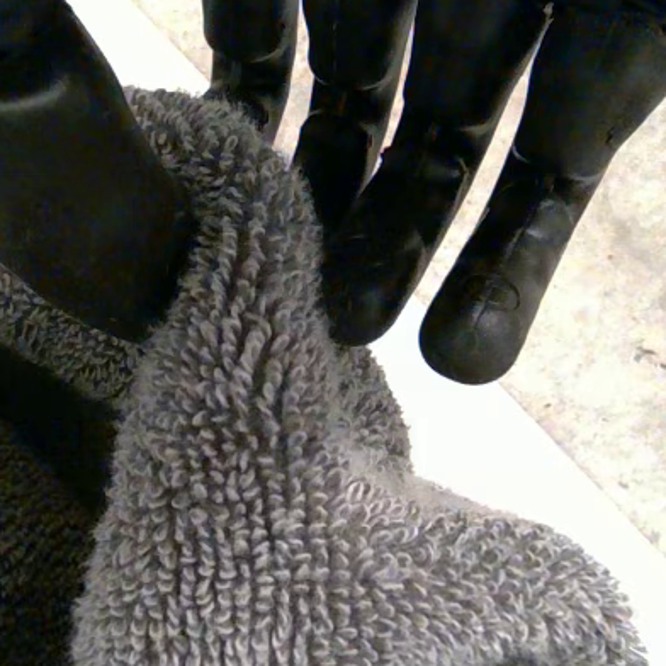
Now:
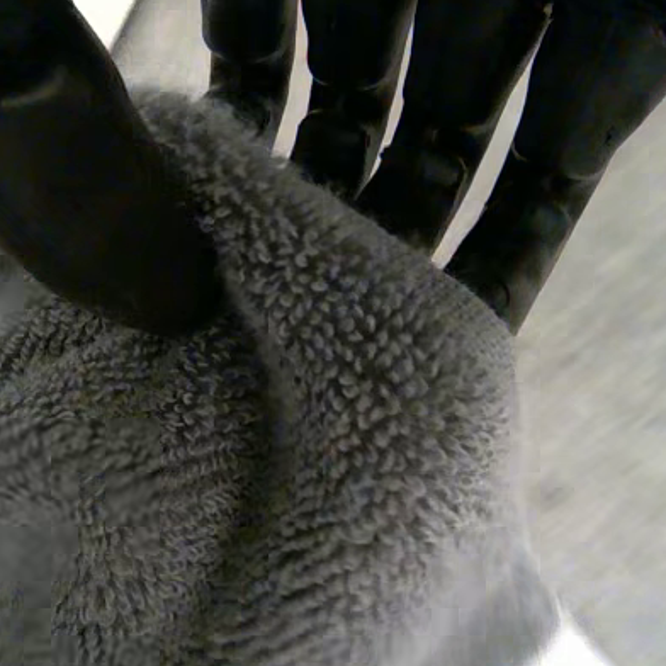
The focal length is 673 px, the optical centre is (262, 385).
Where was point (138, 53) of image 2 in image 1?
out of view
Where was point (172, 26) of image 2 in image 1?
out of view
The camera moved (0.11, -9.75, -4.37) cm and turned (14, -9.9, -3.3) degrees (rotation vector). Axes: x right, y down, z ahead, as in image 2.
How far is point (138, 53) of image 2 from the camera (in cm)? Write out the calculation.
In image 1: out of view, so can't triangulate
Estimated depth ≈ 89.0 cm
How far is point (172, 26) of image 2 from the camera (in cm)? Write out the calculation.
In image 1: out of view, so can't triangulate
Estimated depth ≈ 85.2 cm
